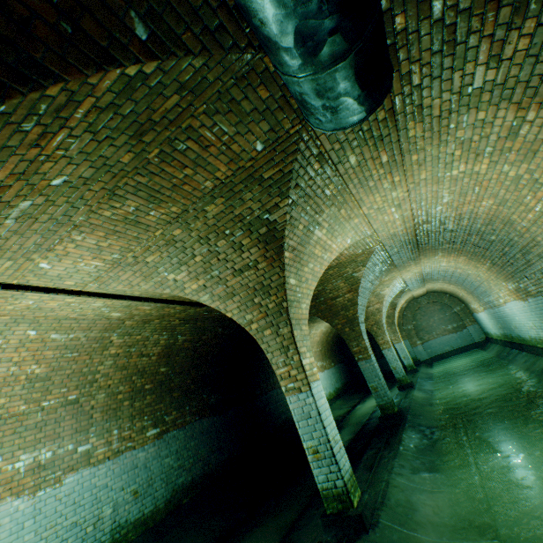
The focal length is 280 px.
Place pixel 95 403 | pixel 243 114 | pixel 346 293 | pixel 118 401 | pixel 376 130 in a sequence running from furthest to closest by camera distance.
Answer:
1. pixel 346 293
2. pixel 118 401
3. pixel 95 403
4. pixel 376 130
5. pixel 243 114

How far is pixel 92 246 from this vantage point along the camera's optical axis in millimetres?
3647

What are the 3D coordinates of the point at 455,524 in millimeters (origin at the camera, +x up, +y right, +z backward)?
(-3304, 2406, -3672)

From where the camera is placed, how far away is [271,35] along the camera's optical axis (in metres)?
1.37

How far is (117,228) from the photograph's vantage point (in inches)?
138

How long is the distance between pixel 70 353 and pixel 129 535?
3930 mm

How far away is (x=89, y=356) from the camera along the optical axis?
597cm

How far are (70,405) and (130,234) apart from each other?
4.47 m

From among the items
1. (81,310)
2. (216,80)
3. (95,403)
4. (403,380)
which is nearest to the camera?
(216,80)

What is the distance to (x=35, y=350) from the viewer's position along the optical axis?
16.7ft

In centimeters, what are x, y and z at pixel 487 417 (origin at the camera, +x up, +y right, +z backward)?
(-375, 557, -721)

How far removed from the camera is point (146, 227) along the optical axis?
367cm

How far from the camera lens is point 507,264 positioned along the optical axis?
7729 mm

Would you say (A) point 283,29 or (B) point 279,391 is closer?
(A) point 283,29

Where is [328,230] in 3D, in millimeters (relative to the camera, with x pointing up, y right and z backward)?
(733, 1021, -5044)

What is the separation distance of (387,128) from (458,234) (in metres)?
5.63

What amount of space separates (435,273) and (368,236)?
893 centimetres

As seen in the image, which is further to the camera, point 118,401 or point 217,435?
point 217,435

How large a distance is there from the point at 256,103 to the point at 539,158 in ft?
12.5

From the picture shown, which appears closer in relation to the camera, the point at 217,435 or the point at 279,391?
the point at 217,435

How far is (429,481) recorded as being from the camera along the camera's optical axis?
4.79 metres

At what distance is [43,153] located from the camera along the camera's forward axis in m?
2.06

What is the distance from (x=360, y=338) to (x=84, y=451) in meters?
7.42
